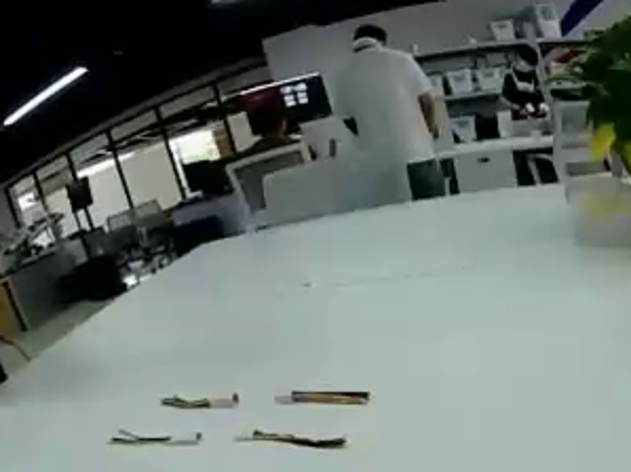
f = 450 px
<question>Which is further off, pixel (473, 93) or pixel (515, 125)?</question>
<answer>Pixel (473, 93).</answer>
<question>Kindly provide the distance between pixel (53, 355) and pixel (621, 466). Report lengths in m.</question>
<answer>0.8 meters.</answer>
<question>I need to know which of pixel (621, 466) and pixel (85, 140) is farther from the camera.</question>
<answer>Pixel (85, 140).</answer>
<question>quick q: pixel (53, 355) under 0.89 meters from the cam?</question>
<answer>Yes.</answer>
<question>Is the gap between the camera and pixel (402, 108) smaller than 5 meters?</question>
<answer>Yes.</answer>
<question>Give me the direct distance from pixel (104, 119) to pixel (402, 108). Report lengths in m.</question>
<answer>4.7 meters.</answer>
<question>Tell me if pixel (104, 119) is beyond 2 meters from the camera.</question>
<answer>Yes.</answer>
